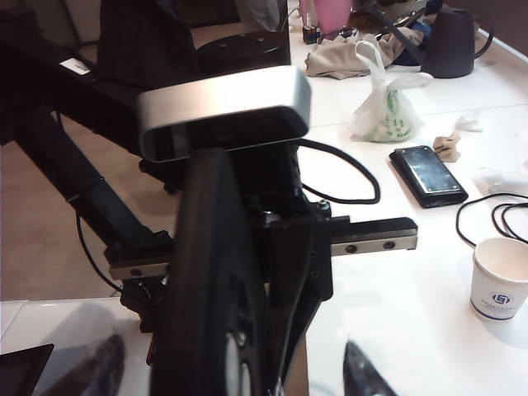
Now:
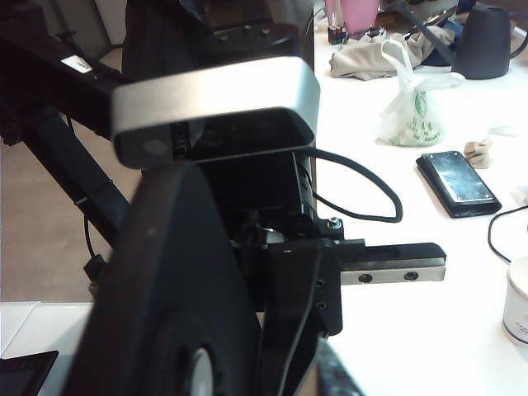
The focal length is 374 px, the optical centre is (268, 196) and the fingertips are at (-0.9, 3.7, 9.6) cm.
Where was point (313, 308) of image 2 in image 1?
[309, 275]
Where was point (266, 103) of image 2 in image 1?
[269, 103]
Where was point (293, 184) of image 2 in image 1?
[286, 172]
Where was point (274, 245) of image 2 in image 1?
[274, 222]
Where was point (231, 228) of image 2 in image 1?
[244, 205]
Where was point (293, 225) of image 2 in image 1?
[288, 207]
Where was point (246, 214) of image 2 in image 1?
[248, 198]
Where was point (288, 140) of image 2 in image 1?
[285, 133]
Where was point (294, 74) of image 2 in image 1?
[290, 79]
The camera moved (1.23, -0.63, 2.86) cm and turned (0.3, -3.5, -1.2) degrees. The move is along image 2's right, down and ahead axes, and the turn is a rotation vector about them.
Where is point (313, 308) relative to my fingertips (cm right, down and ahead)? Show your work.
In image 1: (309, 275)
Lens distortion: small
With the camera's turn undone = (309, 275) rotated by (-0.3, 3.5, 1.2) degrees = (331, 279)
Parallax in y = 279 − 308 = -29 px
Pixels from centre = 279 − 196 = 83 px
Depth = (focal length × move down − pixels from centre × move ahead) / parallax = (374 × (-0.63) − 83 × 2.86) / (-29) = (-235.62 − 237.38) / (-29) = -473 / (-29) = 16.3 cm
Right of the camera = (x − centre x) × depth / focal length = (313 − 268) × 16.3 / 374 = 2.0 cm
Down from the camera = (y − centre y) × depth / focal length = (308 − 196) × 16.3 / 374 = 4.9 cm
Offset = (right, down, depth) − fingertips = (2.0, 4.9, 16.3) − (-0.9, 3.7, 9.6) = (2.9, 1.2, 6.7) cm
Between the fingers? no
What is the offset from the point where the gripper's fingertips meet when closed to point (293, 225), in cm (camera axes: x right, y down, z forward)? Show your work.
In image 1: (288, 207)
Lens distortion: small
With the camera's turn undone = (288, 207) rotated by (-0.3, 3.5, 1.2) degrees = (311, 210)
Parallax in x = 311 − 293 = 18 px
Pixels from centre = 311 − 268 = 43 px
Depth = (focal length × move right − pixels from centre × move ahead) / parallax = (374 × 1.23 − 43 × 2.86) / 18 = (460.02 − 122.98) / 18 = 337.04 / 18 = 18.7 cm
Right of the camera = (x − centre x) × depth / focal length = (293 − 268) × 18.7 / 374 = 1.2 cm
Down from the camera = (y − centre y) × depth / focal length = (225 − 196) × 18.7 / 374 = 1.4 cm
Offset = (right, down, depth) − fingertips = (1.2, 1.4, 18.7) − (-0.9, 3.7, 9.6) = (2.1, -2.3, 9.1) cm
Between the fingers? no
